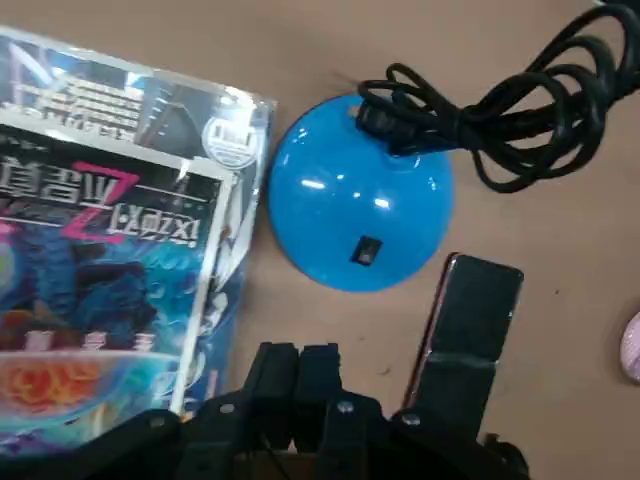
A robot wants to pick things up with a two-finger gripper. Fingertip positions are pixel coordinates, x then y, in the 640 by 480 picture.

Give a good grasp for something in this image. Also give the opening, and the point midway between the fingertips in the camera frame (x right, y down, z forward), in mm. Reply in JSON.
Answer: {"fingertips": [[334, 237], [379, 255]], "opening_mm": 36, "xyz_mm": [24, 2, 268]}

